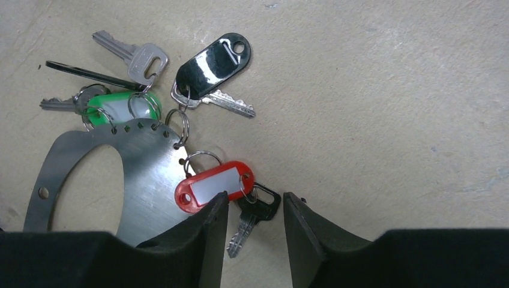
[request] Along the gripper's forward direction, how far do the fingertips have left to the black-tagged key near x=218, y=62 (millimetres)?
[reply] The axial distance from the jaws to the black-tagged key near x=218, y=62 is 55 millimetres.
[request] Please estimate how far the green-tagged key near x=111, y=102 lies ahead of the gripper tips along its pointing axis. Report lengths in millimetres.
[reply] The axial distance from the jaws to the green-tagged key near x=111, y=102 is 49 millimetres.
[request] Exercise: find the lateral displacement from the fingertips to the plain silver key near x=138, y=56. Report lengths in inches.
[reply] With respect to the gripper tips, the lateral displacement of the plain silver key near x=138, y=56 is 2.8 inches left.
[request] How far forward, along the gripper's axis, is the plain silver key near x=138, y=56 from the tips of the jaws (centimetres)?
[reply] The gripper's remaining advance to be level with the plain silver key near x=138, y=56 is 6.7 centimetres.
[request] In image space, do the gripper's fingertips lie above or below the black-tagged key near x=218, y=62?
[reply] The gripper's fingertips appear below the black-tagged key near x=218, y=62 in the picture.
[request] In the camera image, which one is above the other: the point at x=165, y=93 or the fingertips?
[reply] In the camera image, the point at x=165, y=93 is above the fingertips.
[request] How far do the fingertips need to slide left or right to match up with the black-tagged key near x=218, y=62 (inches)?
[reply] The arm's lateral step to align the jaws with the black-tagged key near x=218, y=62 is 0.9 inches left.
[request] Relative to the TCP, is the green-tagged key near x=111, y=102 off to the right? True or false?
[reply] False
